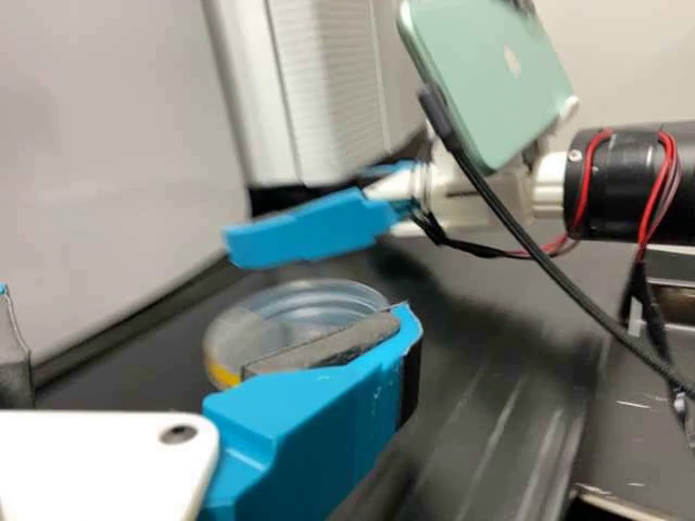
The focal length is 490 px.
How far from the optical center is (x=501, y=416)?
0.644 ft

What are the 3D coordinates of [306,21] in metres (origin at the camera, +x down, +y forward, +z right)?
(-0.190, 0.396, -0.030)

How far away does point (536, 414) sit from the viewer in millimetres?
195

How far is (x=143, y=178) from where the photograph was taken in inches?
13.40

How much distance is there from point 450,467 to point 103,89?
0.295 meters

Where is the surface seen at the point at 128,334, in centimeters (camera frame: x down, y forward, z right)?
(5.4, 33.7, -14.8)

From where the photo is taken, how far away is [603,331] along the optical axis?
9.55 inches

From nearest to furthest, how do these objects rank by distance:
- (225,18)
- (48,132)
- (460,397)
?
(460,397), (48,132), (225,18)

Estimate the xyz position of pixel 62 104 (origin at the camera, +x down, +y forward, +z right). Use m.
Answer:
(-0.089, 0.288, -0.165)

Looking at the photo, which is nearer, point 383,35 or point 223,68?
point 223,68

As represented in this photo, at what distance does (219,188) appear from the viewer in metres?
0.410

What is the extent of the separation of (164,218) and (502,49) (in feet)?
0.822

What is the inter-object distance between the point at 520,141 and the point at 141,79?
254 mm

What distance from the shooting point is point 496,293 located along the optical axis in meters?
0.293

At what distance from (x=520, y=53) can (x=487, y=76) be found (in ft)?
0.160

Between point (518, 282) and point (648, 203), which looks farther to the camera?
point (518, 282)

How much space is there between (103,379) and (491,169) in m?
0.229

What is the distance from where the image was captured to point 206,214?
396 millimetres

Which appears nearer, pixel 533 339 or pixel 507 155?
pixel 507 155

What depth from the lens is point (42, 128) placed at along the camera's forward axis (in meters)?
0.279

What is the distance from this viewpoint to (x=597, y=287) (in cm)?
28.5

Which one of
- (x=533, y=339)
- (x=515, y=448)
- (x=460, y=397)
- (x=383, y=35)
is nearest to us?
(x=515, y=448)

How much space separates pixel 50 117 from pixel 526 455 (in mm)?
298
